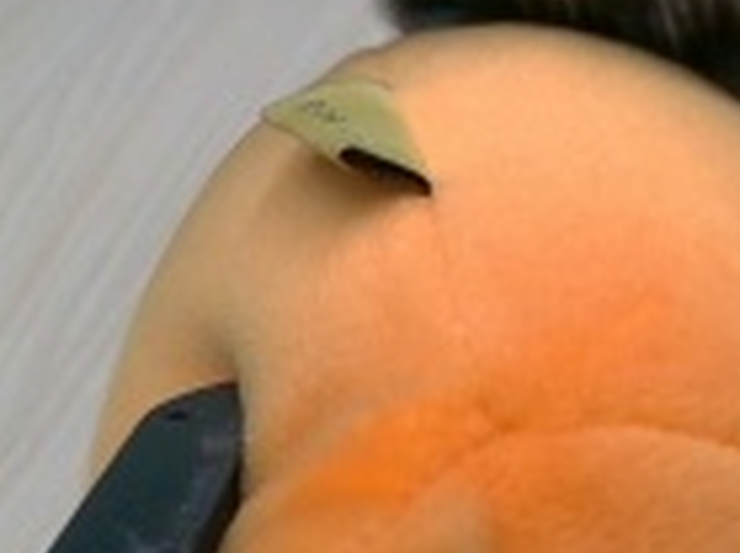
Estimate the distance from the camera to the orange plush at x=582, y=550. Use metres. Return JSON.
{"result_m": 0.073}

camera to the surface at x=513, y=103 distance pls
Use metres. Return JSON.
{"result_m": 0.091}

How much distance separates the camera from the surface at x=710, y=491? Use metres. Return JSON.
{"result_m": 0.075}

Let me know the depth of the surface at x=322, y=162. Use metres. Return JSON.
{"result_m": 0.094}

